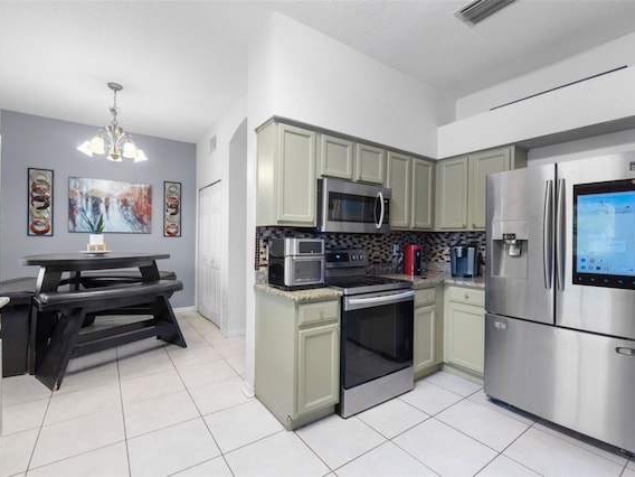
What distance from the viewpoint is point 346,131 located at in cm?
253

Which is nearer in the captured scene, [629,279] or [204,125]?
[629,279]

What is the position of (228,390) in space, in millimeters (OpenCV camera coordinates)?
(-740, 1255, 2527)

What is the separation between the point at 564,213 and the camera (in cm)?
200

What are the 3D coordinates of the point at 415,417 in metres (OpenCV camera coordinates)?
(0.69, 1.26, 2.19)

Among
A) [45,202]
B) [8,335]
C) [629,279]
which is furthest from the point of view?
[45,202]

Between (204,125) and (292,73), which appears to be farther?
(204,125)

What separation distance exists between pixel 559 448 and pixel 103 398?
319cm

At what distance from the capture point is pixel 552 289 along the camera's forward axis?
80.5 inches

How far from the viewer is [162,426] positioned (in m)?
2.03

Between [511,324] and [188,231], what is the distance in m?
4.53

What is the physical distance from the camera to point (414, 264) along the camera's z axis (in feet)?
10.3

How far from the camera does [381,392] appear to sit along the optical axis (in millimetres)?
2348

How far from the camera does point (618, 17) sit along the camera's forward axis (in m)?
2.28

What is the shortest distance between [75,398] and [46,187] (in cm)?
304

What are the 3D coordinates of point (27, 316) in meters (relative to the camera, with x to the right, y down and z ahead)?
(-2.67, 0.71, 2.76)

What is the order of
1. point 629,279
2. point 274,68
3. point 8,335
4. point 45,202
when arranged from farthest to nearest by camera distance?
point 45,202 > point 8,335 > point 274,68 > point 629,279

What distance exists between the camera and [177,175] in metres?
4.90

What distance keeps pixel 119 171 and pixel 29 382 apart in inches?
115

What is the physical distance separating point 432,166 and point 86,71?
3580 millimetres

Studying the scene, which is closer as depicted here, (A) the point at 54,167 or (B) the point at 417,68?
(B) the point at 417,68

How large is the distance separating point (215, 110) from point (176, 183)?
159cm

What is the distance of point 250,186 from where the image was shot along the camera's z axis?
247cm
